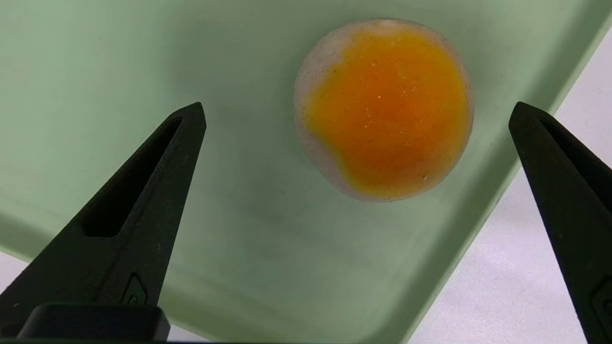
[request] The bun — how wide is it in reality in cm?
[reply] About 5.8 centimeters.
[request] What depth would a depth sensor at the camera report for the bun in cm?
[reply] 12.2 centimeters from the camera.
